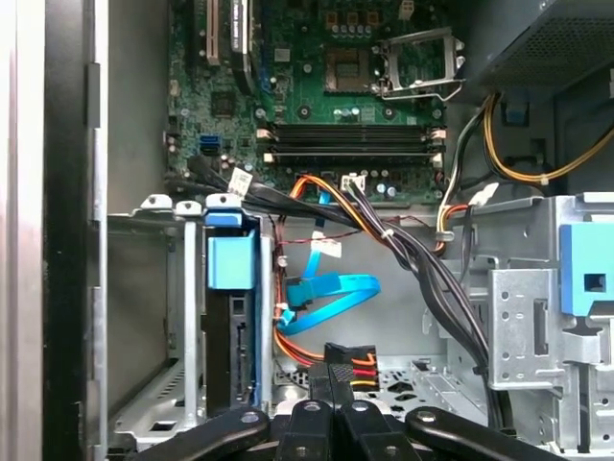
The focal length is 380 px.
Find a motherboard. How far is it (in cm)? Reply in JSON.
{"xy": [275, 82], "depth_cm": 33.5}
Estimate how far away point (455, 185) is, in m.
0.330
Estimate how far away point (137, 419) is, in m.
0.207
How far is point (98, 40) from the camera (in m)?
0.182
